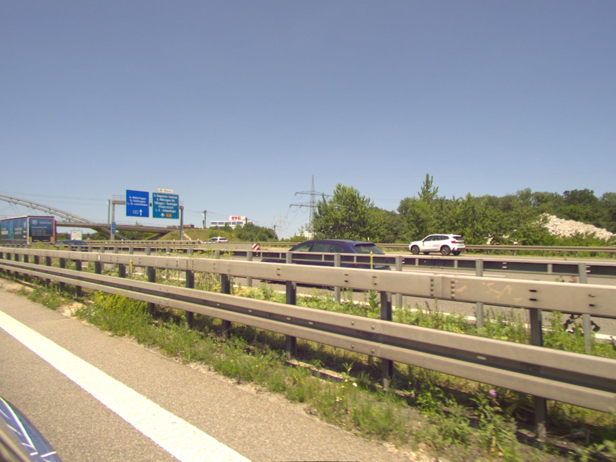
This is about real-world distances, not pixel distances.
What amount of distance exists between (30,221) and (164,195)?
3038cm

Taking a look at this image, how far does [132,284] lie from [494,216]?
2991 cm

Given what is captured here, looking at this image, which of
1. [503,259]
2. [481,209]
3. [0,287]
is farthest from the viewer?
[481,209]

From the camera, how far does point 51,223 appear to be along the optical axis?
44721 mm

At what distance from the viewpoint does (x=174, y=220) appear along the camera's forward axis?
7515 centimetres

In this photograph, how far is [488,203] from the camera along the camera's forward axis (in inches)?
1296

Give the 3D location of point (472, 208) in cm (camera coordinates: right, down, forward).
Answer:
(1458, -197, 3345)

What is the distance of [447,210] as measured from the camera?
3653 centimetres

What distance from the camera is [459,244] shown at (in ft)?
91.4

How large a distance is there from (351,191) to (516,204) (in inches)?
770

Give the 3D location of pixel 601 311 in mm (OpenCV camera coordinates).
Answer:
(1853, 491, 2357)

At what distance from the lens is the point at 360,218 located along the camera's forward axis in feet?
148

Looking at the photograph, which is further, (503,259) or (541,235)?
(541,235)

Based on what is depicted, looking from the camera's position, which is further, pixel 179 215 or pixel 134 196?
pixel 179 215

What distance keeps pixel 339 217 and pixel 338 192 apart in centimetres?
393

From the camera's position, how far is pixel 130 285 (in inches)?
473

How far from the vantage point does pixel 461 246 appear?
27677mm

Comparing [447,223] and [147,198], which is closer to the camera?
[447,223]

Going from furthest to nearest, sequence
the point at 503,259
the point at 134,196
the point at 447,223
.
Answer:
the point at 134,196 > the point at 447,223 > the point at 503,259

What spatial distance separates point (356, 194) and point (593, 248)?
83.7 ft

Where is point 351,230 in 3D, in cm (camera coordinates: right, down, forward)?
(528, -6, 4635)

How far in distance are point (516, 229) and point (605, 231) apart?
96.4ft

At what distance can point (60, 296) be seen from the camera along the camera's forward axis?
1026 centimetres
